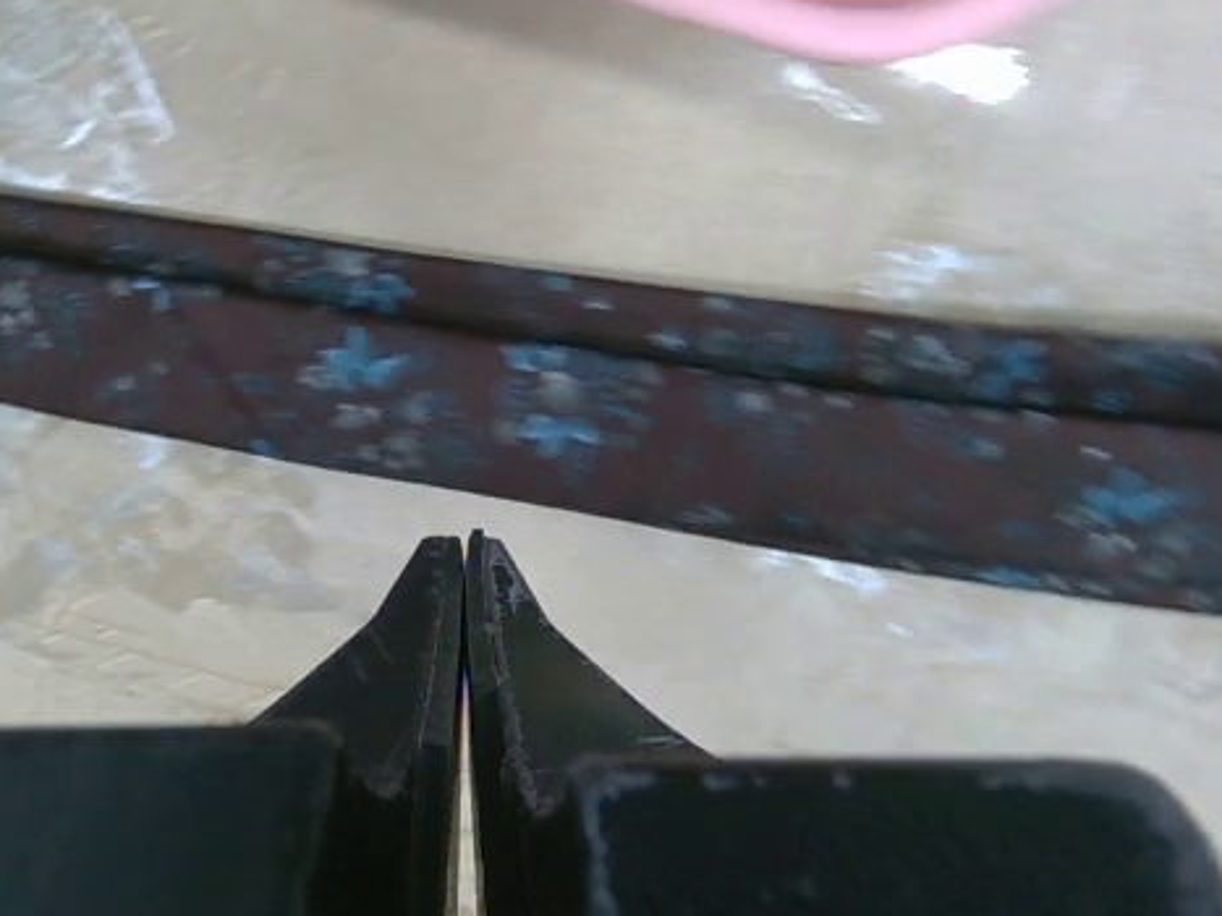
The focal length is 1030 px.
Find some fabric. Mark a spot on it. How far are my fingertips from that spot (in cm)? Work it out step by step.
Where the fingertips would meet: pixel (463, 553), depth ≈ 14.9 cm
Fabric: pixel (1019, 459), depth ≈ 19.3 cm
Forward = object depth − fingertip depth = 19.3 − 14.9 = 4.4 cm
Right of the fingertips ≈ 10.4 cm
Down from the fingertips ≈ -1.2 cm
Total distance = √(forward² + right² + down²) = √(4.4² + 10.4² + (-1.2)²) = 11.4 cm
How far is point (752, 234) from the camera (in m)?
0.192
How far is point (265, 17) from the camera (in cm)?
18.2
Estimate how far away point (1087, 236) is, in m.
0.190
